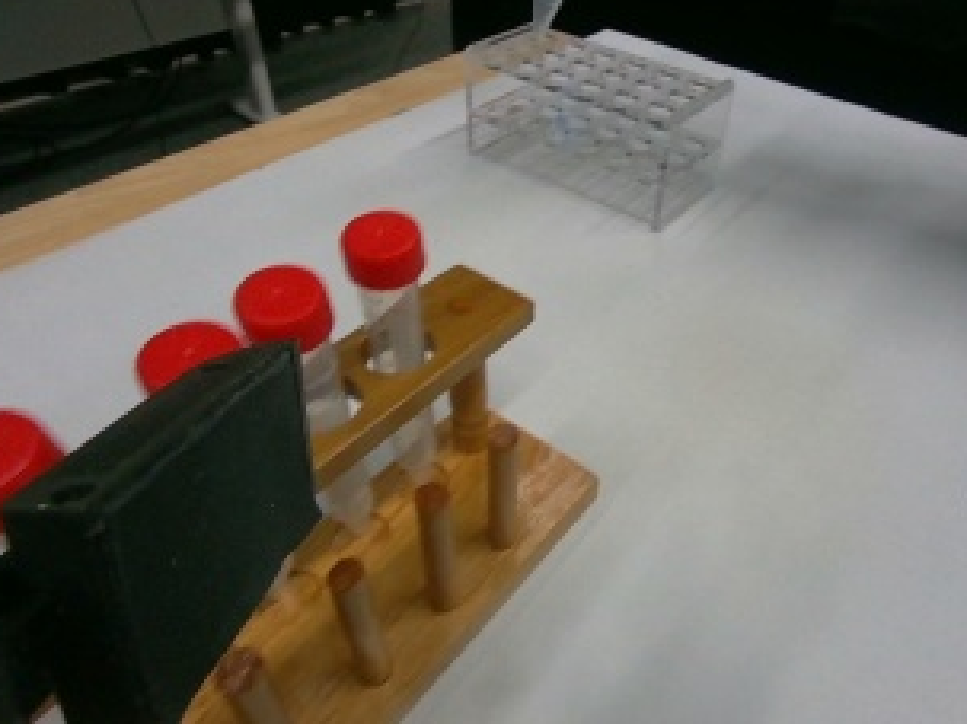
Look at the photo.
Prompt: Scanning sideways across the image, starting from which edge, right or left, would the test tube located at (x=189, y=342) turn up later?
Response: right

Prompt: A cursor meant for the red cap located at (x=381, y=237) was placed on the test tube located at (x=189, y=342) by mistake. Which direction, as seen in this photo, corrects it: right or left?
Response: right

